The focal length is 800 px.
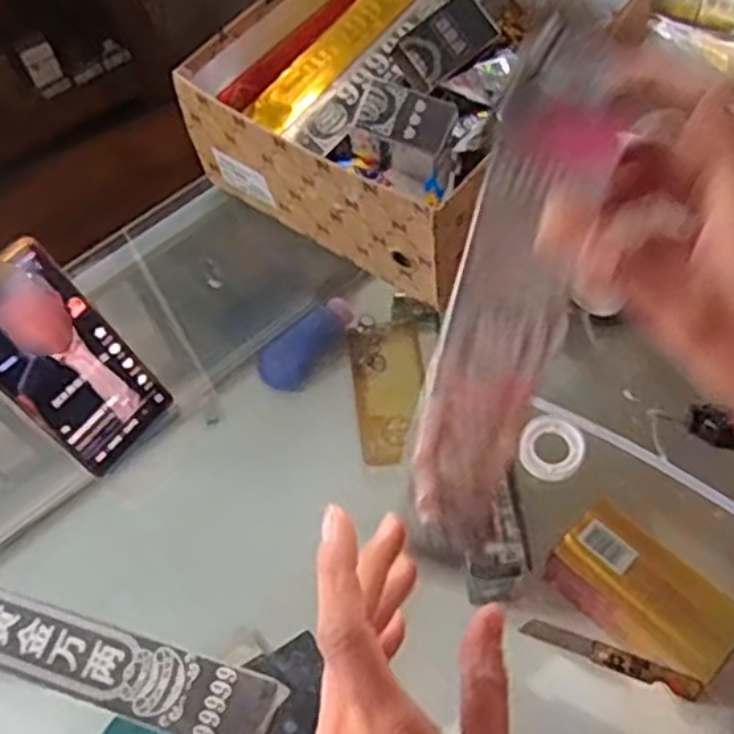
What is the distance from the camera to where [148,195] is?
149.8 cm

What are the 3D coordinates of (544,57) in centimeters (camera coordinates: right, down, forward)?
(5.7, -10.0, 25.5)

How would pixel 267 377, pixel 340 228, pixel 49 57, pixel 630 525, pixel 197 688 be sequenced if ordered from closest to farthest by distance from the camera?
pixel 197 688 < pixel 340 228 < pixel 630 525 < pixel 267 377 < pixel 49 57

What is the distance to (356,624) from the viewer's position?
0.282 meters

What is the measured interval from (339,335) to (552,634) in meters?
0.423

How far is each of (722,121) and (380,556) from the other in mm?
204

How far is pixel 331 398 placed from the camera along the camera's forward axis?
83.3cm

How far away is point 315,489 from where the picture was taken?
33.15 inches

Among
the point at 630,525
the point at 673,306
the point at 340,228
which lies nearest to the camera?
the point at 673,306

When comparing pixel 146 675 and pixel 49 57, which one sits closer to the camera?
pixel 146 675

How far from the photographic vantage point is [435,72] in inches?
21.59

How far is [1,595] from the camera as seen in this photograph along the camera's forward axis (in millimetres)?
473

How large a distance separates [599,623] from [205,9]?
1482mm

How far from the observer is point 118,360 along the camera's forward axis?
1.723ft

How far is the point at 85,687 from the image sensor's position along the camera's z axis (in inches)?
17.51

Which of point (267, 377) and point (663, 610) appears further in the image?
point (267, 377)

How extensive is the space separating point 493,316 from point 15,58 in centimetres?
125.2

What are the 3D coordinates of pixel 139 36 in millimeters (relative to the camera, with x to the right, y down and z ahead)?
(-386, -562, 1352)

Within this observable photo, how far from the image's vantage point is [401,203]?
50.3cm

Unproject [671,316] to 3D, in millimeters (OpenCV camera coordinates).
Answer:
(103, -17, 269)

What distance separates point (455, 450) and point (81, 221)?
1.321m

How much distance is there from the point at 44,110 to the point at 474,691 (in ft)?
4.353

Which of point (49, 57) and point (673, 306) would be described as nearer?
point (673, 306)
